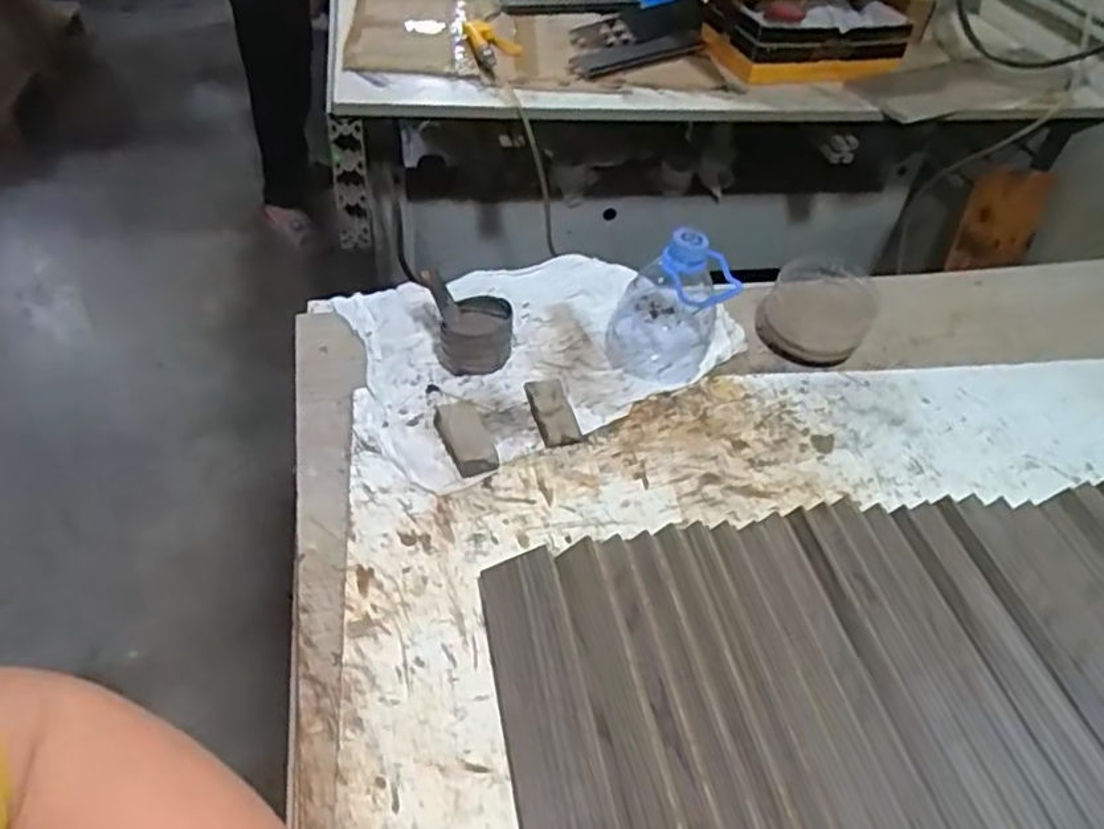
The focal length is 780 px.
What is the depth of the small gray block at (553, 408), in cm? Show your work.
Opposite edges: (540, 380), (565, 445)
True size: about 6.0 cm
Size in the image = sqrt((565 - 540)^2 + (445 - 380)^2) = 70 px
Distance = focal length * true size / size in the image = 780 * 6.0 / 70 = 66.9 cm
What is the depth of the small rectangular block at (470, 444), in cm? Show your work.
Opposite edges: (448, 403), (482, 474)
True size: about 6.4 cm
Size in the image = sqrt((482 - 448)^2 + (474 - 403)^2) = 79 px
Distance = focal length * true size / size in the image = 780 * 6.4 / 79 = 63.2 cm
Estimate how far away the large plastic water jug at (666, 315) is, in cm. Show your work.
Opposite edges: (706, 234), (631, 375)
True size: about 14.5 cm
Size in the image = sqrt((706 - 631)^2 + (375 - 234)^2) = 160 px
Distance = focal length * true size / size in the image = 780 * 14.5 / 160 = 70.7 cm
